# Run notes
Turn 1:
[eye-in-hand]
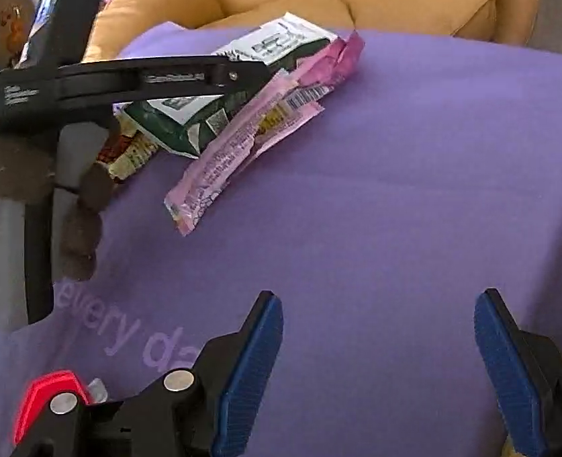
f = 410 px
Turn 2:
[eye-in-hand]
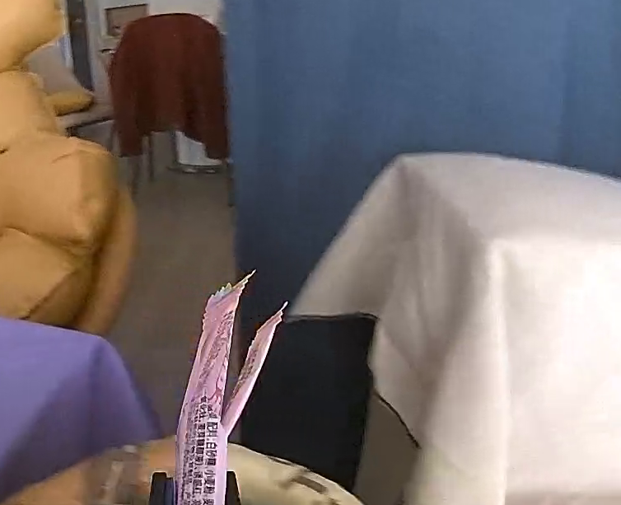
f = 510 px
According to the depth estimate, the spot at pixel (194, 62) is 195.3cm from the camera.
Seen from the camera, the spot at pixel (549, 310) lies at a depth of 28.8cm.
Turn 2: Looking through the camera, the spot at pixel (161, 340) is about 142.9cm away.
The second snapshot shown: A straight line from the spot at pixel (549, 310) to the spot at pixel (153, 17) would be 204.8cm long.
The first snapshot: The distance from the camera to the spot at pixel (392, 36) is 30.5cm.
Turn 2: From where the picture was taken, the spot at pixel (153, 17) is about 190.1cm away.
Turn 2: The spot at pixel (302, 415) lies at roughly 64.7cm from the camera.
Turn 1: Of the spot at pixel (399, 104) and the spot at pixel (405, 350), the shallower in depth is the spot at pixel (405, 350).
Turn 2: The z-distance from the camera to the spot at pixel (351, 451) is 67.0cm.
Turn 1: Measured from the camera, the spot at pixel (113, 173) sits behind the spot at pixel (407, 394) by 15.9cm.
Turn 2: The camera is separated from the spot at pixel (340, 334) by 59.5cm.
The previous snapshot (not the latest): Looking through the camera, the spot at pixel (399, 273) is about 18.1cm away.
